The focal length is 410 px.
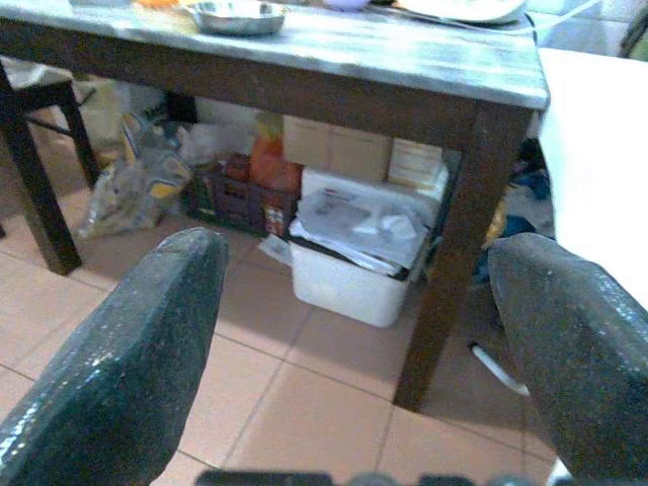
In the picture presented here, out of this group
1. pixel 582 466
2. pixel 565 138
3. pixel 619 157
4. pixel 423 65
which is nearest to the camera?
pixel 582 466

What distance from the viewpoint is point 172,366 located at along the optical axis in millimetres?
68

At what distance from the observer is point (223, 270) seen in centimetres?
9.8

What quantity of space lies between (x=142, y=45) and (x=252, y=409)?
2.300 feet

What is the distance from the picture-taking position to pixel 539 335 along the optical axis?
0.080m

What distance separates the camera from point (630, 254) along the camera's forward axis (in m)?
0.222

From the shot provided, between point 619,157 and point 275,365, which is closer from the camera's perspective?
point 619,157

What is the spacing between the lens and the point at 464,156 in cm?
52.7

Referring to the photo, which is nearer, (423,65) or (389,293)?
(423,65)

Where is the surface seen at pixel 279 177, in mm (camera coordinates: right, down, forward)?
(-133, -165, 1193)

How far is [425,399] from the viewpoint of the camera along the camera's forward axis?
34.83 inches

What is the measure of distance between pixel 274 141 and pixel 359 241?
17.24 inches

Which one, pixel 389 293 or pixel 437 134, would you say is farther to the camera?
pixel 389 293

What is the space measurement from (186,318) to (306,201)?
959 mm

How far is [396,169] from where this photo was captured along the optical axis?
105.5cm

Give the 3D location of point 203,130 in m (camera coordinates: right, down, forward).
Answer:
(-0.377, -0.320, 1.262)

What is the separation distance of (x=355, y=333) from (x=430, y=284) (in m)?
0.406

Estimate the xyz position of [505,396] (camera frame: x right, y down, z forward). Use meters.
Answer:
(0.392, 0.354, 0.898)

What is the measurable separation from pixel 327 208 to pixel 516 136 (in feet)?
1.847

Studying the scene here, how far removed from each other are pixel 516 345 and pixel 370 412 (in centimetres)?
84.1

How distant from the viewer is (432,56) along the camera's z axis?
54.7 centimetres

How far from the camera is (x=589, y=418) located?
0.067 metres

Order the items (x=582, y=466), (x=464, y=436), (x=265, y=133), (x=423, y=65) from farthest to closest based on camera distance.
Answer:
(x=265, y=133) → (x=464, y=436) → (x=423, y=65) → (x=582, y=466)
